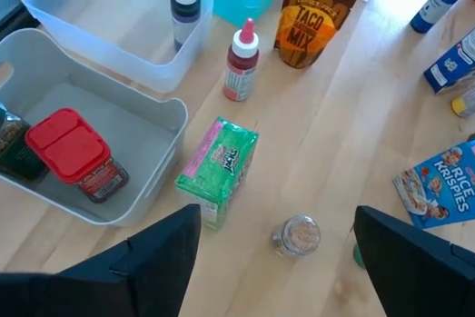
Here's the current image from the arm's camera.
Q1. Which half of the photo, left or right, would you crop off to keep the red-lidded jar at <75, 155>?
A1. right

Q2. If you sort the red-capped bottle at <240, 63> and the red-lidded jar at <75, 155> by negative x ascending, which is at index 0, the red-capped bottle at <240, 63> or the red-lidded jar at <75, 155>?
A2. the red-capped bottle

